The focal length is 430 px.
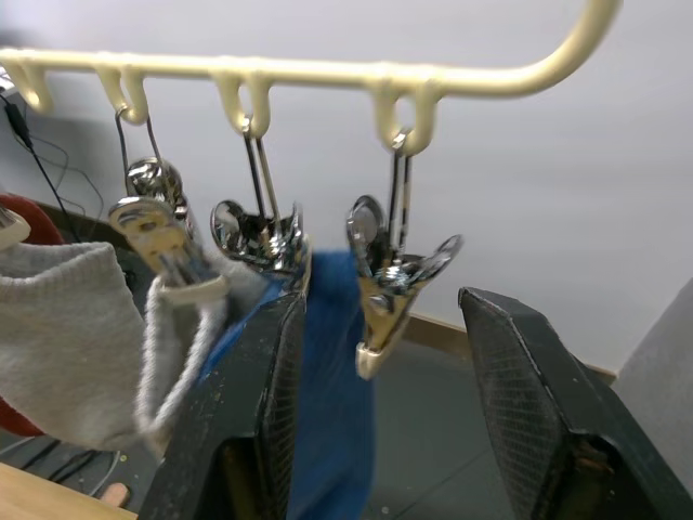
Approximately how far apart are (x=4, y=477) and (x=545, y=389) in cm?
36.0

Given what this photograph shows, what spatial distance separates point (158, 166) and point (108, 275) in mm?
119

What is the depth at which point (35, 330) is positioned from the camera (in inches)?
8.70

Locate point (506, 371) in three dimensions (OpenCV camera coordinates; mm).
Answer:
(30, 21, 79)

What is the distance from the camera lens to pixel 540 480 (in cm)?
6.6

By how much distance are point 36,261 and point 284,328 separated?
7.74 inches

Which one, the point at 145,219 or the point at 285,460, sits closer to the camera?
the point at 285,460

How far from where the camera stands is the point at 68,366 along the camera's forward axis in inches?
9.61

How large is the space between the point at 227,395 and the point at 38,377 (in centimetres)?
23.9

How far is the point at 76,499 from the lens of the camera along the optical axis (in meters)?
0.272

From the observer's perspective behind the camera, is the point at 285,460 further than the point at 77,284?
No

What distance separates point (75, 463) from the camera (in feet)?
3.079

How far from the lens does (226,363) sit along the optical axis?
73 millimetres

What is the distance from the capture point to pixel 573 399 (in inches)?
2.49

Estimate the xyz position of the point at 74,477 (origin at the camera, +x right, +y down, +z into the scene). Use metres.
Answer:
(-0.609, 0.488, 0.924)

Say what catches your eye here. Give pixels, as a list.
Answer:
- empty end clip (388, 284)
- blue sock (330, 390)

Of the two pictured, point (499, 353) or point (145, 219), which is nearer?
point (499, 353)

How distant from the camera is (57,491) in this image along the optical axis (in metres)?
0.275
